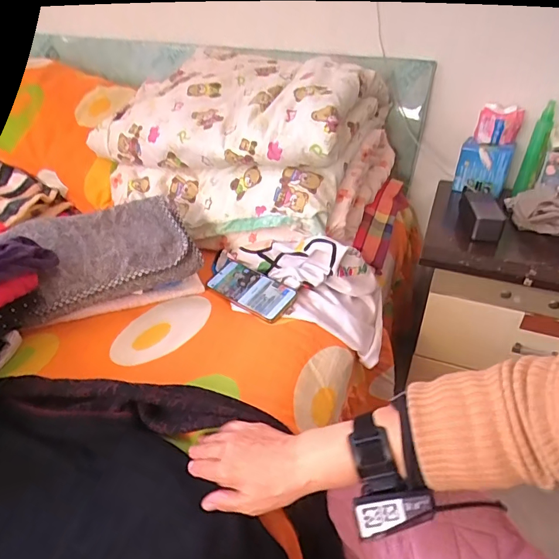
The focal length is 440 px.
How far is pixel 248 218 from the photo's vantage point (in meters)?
0.840

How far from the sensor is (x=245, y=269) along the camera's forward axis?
2.769 feet

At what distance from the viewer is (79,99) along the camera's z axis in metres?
1.098

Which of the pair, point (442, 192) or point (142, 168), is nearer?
point (142, 168)

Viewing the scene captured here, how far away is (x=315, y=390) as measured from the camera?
65.4 cm

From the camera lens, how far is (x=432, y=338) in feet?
3.192

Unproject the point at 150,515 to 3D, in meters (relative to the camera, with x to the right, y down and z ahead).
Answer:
(-0.126, 0.231, 0.434)

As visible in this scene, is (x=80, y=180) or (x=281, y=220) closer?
(x=281, y=220)

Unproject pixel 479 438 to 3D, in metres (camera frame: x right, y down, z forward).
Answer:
(0.157, 0.125, 0.349)

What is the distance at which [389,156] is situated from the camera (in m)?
1.122

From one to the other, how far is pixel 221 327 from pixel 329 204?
0.289 meters

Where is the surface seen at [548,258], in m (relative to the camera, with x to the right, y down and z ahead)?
(0.569, -0.044, 0.937)

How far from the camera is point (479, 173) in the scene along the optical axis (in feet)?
3.885

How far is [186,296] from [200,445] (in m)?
0.341

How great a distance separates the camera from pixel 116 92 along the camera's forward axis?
3.728 ft

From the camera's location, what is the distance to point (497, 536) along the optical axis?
42.4cm

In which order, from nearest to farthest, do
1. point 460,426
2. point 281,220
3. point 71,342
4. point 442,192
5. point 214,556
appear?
point 460,426 < point 214,556 < point 71,342 < point 281,220 < point 442,192

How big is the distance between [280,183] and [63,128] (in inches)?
24.37

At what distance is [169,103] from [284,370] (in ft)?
1.995

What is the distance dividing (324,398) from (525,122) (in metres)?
0.929

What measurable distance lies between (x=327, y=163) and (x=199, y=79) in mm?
383

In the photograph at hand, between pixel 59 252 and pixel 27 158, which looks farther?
pixel 27 158

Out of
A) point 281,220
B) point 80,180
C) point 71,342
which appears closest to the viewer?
point 71,342
